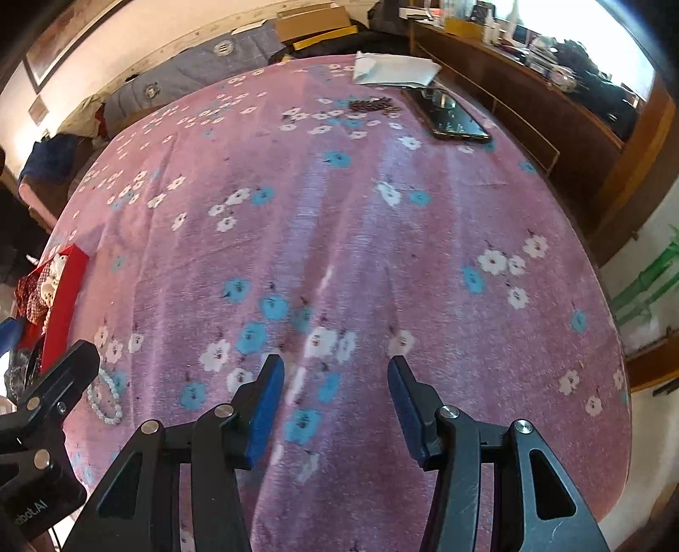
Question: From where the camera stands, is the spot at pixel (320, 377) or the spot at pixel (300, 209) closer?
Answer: The spot at pixel (320, 377)

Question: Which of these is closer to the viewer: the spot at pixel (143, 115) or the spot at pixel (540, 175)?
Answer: The spot at pixel (540, 175)

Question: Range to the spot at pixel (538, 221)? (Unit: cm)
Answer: 18.3 cm

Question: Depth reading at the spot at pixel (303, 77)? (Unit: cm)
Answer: 37.5 cm

